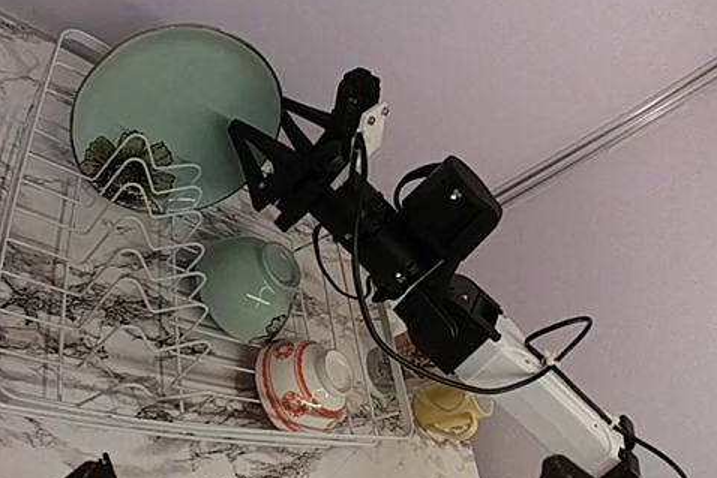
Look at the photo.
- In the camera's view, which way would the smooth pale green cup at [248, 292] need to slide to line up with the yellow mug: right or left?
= right
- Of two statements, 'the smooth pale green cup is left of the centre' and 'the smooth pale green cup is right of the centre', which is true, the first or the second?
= the first
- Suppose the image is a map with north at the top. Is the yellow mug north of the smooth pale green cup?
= no
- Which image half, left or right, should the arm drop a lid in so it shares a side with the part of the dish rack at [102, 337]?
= left
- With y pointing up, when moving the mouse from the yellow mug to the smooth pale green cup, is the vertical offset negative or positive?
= positive
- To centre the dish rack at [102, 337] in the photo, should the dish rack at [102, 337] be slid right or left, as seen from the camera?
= right
